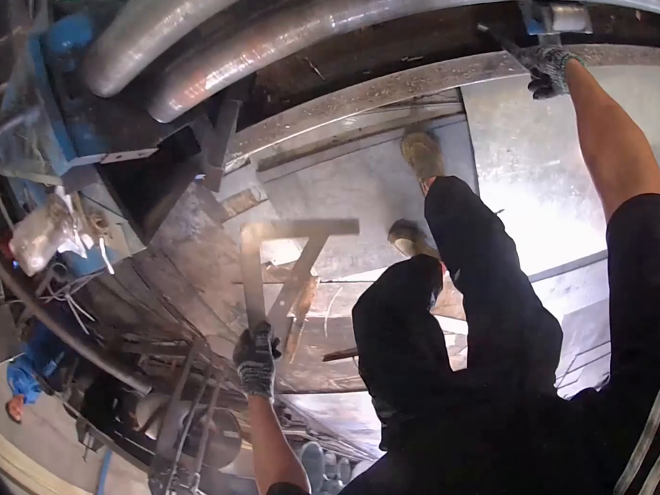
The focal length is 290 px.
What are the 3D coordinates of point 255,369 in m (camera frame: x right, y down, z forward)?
(-0.147, 0.229, 0.505)

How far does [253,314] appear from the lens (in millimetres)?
577

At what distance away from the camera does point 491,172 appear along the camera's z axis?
798mm

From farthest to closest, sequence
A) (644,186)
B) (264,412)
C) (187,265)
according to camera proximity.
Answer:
(187,265)
(264,412)
(644,186)

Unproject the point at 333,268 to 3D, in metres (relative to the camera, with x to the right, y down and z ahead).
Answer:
(0.013, 0.086, 1.202)

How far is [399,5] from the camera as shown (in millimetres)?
380

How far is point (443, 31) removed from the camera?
616 mm

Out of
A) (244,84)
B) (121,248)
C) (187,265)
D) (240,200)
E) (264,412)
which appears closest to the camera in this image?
(264,412)

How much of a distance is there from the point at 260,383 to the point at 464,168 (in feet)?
2.614

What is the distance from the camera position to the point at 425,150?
2.592 feet

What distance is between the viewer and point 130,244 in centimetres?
61.6

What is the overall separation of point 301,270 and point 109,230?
53.0 cm

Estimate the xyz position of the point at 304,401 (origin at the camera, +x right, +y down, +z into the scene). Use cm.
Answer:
(-26.9, 136.2, 232.9)

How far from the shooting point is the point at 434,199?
2.212 feet

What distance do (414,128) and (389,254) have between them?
48.2 centimetres

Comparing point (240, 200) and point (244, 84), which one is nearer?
point (244, 84)

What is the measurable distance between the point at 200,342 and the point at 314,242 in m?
1.630

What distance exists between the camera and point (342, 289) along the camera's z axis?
1.332 metres

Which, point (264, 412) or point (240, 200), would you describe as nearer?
point (264, 412)

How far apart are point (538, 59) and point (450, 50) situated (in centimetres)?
43.2

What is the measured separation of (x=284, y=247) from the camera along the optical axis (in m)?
1.253

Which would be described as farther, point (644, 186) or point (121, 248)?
point (121, 248)

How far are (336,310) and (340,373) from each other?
0.721 metres
